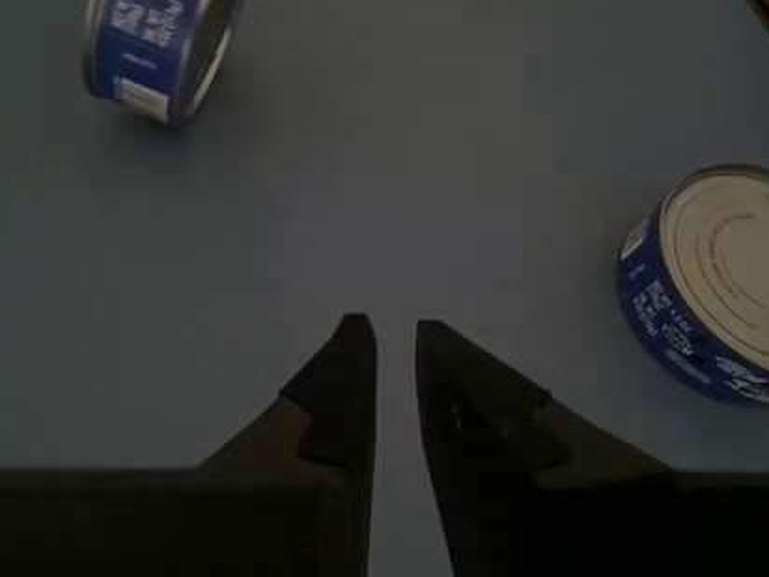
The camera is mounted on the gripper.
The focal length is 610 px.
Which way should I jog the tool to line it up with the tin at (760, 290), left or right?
right
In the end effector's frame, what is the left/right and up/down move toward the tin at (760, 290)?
13.2 centimeters to the right, 2.9 centimeters down
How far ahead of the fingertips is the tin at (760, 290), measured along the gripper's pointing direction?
about 9.3 centimeters
